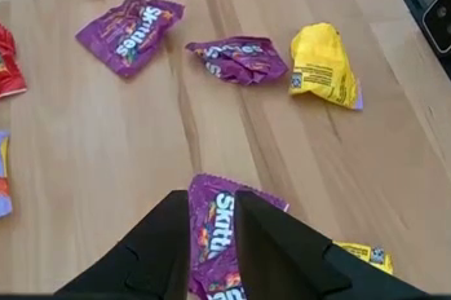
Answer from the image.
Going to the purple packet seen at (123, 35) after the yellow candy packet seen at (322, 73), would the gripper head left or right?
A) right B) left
B)

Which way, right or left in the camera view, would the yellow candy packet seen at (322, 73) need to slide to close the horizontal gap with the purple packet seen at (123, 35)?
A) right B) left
B)

